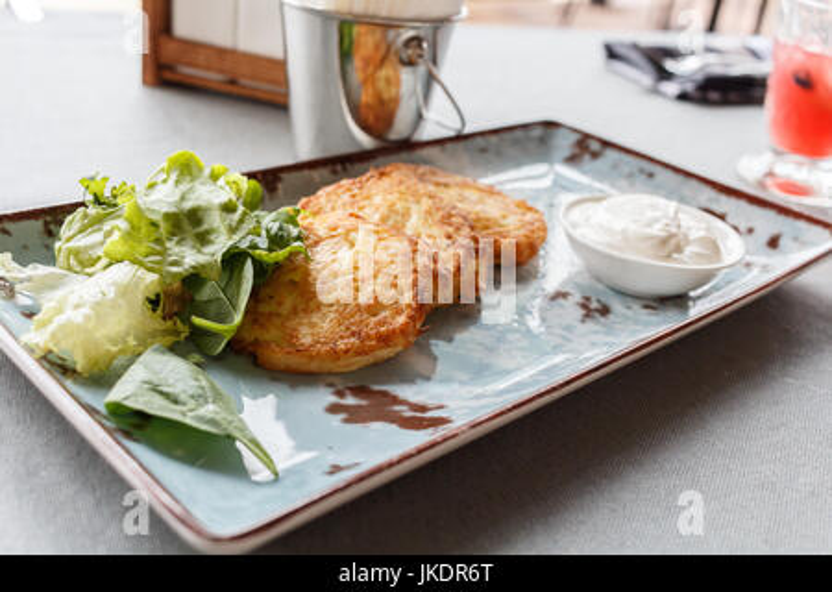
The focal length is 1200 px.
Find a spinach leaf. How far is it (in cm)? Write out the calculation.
Position in the image: (182, 398)
Endpoints: (126, 372), (276, 467)
Apparent span = sqrt((276 - 126)^2 + (467 - 372)^2) = 178 px
Actual span ≈ 6.1 cm
Distance from the camera = focal length * actual span / apparent span = 1200 * 6.1 / 178 = 41.1 cm
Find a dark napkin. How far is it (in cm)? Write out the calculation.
Position in the image: (703, 82)
Endpoints: (607, 63), (766, 76)
Apparent span = sqrt((766 - 607)^2 + (76 - 63)^2) = 160 px
Actual span ≈ 12.5 cm
Distance from the camera = focal length * actual span / apparent span = 1200 * 12.5 / 160 = 93.8 cm
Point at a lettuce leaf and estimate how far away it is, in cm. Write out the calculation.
Position in the image: (185, 239)
Endpoints: (69, 217), (305, 252)
Apparent span = sqrt((305 - 69)^2 + (252 - 217)^2) = 239 px
Actual span ≈ 9.4 cm
Distance from the camera = focal length * actual span / apparent span = 1200 * 9.4 / 239 = 47.2 cm
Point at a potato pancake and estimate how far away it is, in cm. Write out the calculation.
Position in the image: (337, 300)
Endpoints: (237, 350), (416, 250)
Apparent span = sqrt((416 - 237)^2 + (350 - 250)^2) = 205 px
Actual span ≈ 8.3 cm
Distance from the camera = focal length * actual span / apparent span = 1200 * 8.3 / 205 = 48.6 cm
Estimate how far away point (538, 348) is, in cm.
50.6
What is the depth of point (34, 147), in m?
0.663
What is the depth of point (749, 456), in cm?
46.2
